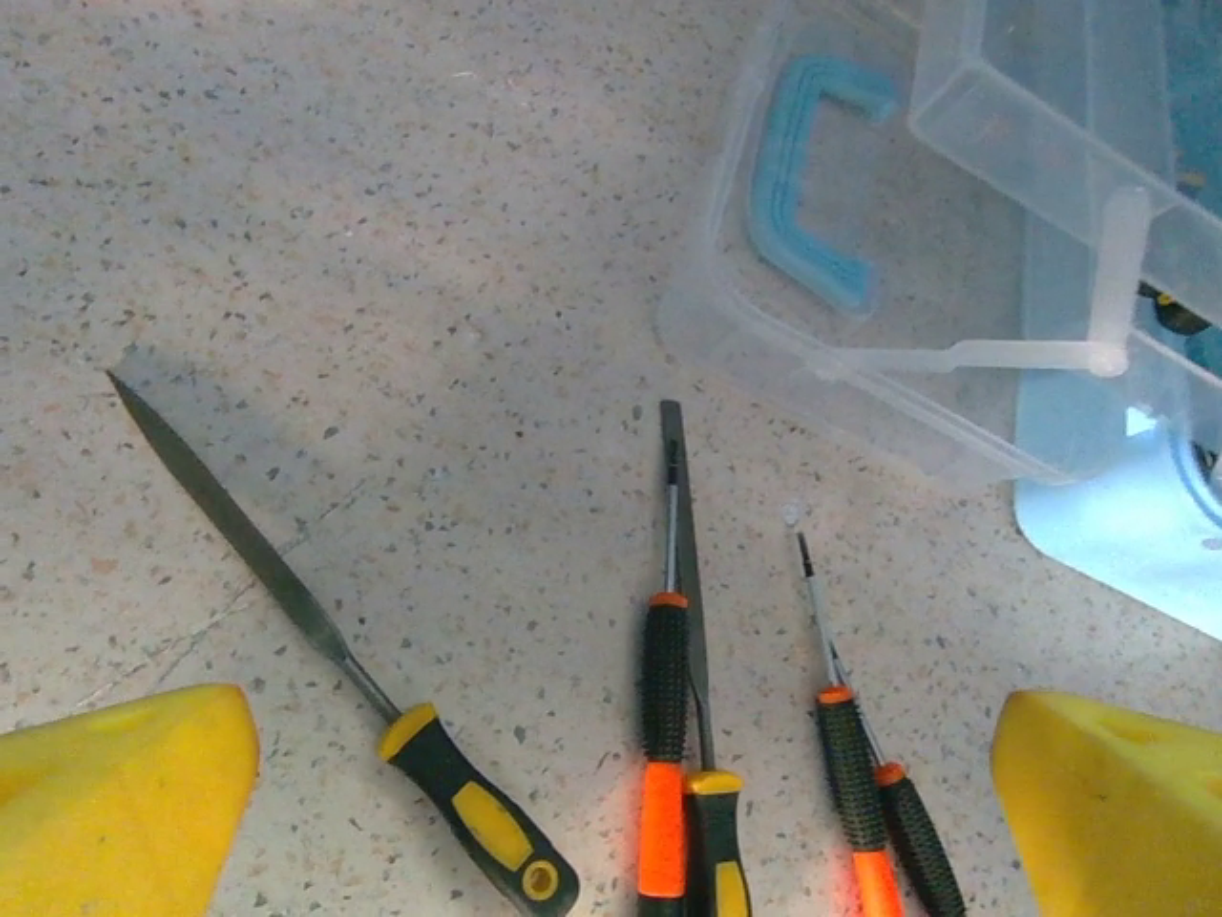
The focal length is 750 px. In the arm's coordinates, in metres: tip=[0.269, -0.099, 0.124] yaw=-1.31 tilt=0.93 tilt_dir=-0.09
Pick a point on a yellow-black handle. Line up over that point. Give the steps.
Yellow-black handle: pixel (506, 845)
Spot straight below the gripper: (447, 738)
Gap right in the picture ~ 0.015 m
Gap up in the picture ~ -0.024 m
Picture right, in the arm's axes = (cos(yaw), sin(yaw)) = (cos(-1.31), sin(-1.31)) = (0.258, -0.966)
Picture up, in the arm's axes = (-sin(yaw), cos(yaw)) = (0.966, 0.258)
Move = gap right * picture right + gap up * picture up = 0.015 * (0.258, -0.966) + (-0.024) * (0.966, 0.258) = (-0.019, -0.021) m
New position = tip + move = (0.269, -0.099) + (-0.019, -0.021) = (0.250, -0.120) m
Distance to move = sqrt((-0.019)**2 + (-0.021)**2) = 0.028 m
Lined up before the move (within 0.02 m)? 0.028 >= 0.02, so no
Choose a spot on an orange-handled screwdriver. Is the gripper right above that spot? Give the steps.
Orange-handled screwdriver: pixel (663, 679)
Spot straight below the gripper: (447, 738)
Gap right in the picture ~ 0.059 m
Gap up in the picture ~ 0.016 m
Picture right, in the arm's axes = (cos(yaw), sin(yaw)) = (cos(-1.31), sin(-1.31)) = (0.258, -0.966)
Picture up, in the arm's axes = (-sin(yaw), cos(yaw)) = (0.966, 0.258)
Move = gap right * picture right + gap up * picture up = 0.059 * (0.258, -0.966) + 0.016 * (0.966, 0.258) = (0.031, -0.053) m
New position = tip + move = (0.269, -0.099) + (0.031, -0.053) = (0.300, -0.152) m
Distance to move = sqrt(0.031**2 + (-0.053)**2) = 0.061 m
Lined up (within 0.02 m)? 0.061 >= 0.02, so no
